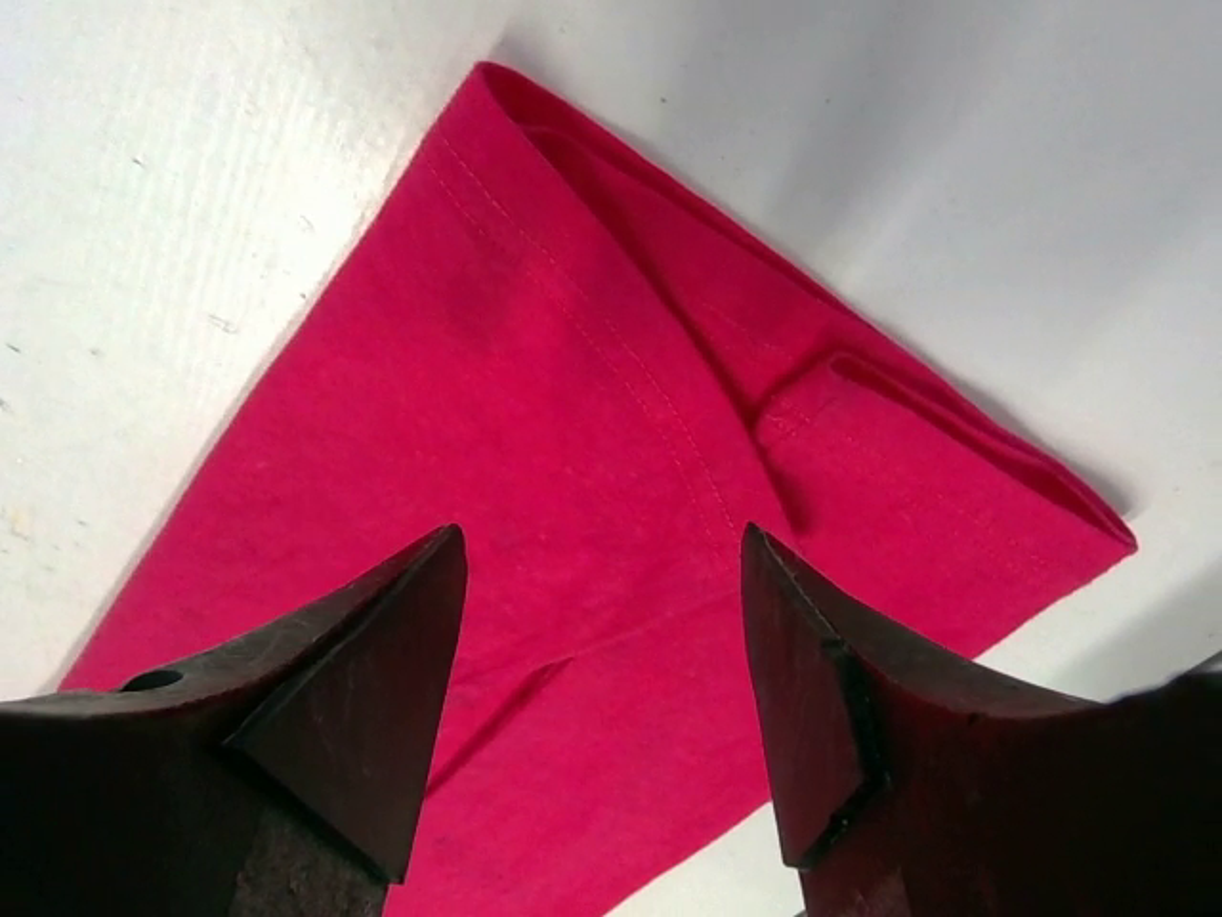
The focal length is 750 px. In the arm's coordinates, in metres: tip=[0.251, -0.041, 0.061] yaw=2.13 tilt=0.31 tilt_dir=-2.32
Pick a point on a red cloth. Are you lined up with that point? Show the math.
Red cloth: at (558, 362)
Where the gripper would land: (623, 421)
Gap right in the image ≈ -0.015 m
Gap up in the image ≈ 0.015 m
Image right, in the arm's axes = (cos(yaw), sin(yaw)) = (cos(2.13), sin(2.13)) = (-0.531, 0.848)
Image up, in the arm's axes = (-sin(yaw), cos(yaw)) = (-0.848, -0.531)
Move = gap right × image right + gap up × image up = -0.015 × (-0.531, 0.848) + 0.015 × (-0.848, -0.531) = (-0.005, -0.021) m
Target = tip + move = (0.251, -0.041) + (-0.005, -0.021) = (0.246, -0.062) m
Length of the move = √((-0.005)² + (-0.021)²) = 0.022 m
Lined up (within 0.02 m)? 0.022 ≥ 0.02, so no
